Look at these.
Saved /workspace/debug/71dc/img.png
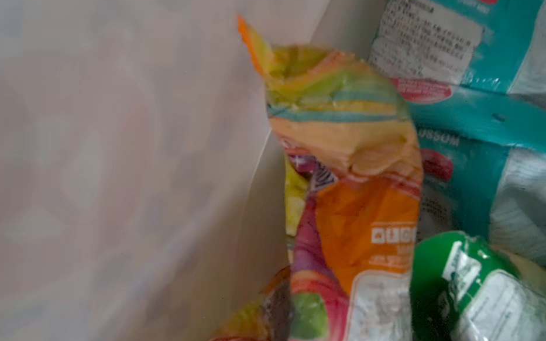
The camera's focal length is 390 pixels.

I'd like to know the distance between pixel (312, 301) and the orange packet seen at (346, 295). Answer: 0.9 cm
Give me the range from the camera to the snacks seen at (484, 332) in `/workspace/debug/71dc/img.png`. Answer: 11.8 cm
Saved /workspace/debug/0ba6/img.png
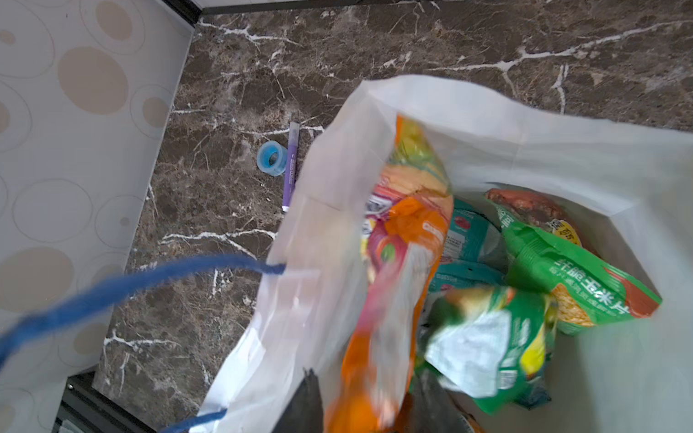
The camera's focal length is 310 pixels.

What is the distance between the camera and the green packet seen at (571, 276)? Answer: 19.3 cm
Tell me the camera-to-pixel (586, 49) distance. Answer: 34.8 cm
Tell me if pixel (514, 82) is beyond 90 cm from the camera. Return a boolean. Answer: false
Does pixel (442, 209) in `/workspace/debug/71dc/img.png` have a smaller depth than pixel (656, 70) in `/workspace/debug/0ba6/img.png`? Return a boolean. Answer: true
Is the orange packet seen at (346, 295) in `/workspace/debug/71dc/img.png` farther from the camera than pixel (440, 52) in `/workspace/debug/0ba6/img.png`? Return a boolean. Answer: false
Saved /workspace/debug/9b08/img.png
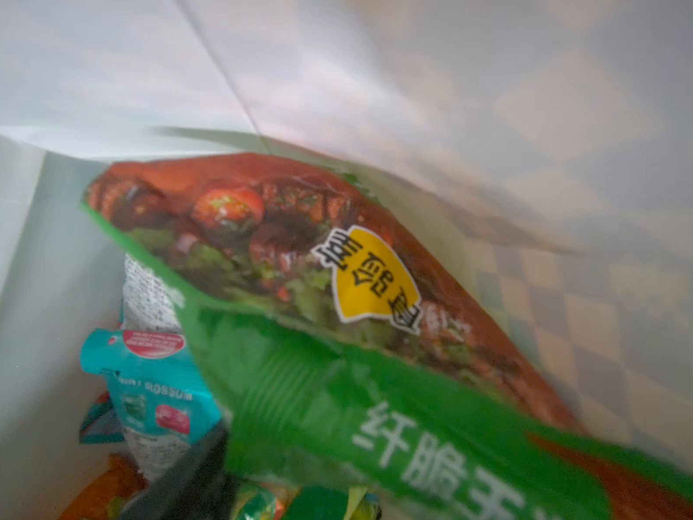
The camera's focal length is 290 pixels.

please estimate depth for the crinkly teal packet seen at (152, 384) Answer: 13.3 cm
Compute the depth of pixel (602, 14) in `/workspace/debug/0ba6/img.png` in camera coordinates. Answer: 34.7 cm
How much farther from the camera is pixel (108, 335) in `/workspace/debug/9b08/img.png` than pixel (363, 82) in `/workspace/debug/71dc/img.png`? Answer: 4.1 cm
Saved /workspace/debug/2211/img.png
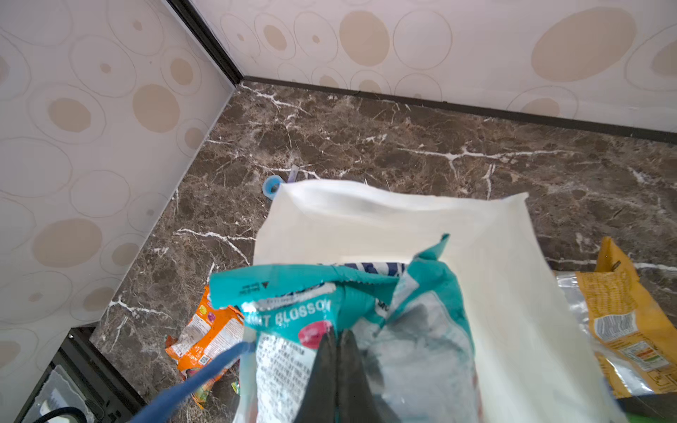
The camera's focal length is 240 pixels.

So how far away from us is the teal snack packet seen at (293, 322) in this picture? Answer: 9.8 cm
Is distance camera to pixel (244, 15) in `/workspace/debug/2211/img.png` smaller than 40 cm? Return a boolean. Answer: false
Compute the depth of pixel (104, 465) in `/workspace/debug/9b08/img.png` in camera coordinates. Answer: 18.3 cm
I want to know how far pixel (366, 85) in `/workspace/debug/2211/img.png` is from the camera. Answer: 56.3 cm
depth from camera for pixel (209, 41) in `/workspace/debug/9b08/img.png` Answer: 4.5 cm
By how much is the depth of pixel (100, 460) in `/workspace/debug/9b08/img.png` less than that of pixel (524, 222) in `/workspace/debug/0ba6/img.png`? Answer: 4.9 cm
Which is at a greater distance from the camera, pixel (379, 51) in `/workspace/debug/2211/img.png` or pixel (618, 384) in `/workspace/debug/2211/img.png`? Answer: pixel (379, 51) in `/workspace/debug/2211/img.png`
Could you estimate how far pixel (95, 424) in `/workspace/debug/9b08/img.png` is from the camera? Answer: 16.8 cm
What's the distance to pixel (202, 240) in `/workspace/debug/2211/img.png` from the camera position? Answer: 53.3 cm
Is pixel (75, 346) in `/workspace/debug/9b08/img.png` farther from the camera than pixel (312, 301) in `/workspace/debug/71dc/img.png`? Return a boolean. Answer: true
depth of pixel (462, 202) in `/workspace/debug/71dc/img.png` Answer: 14.7 cm
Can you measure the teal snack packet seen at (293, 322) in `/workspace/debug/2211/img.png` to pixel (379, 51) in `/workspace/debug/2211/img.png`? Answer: 51.6 cm
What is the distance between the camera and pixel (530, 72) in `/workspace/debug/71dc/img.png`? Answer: 14.5 cm
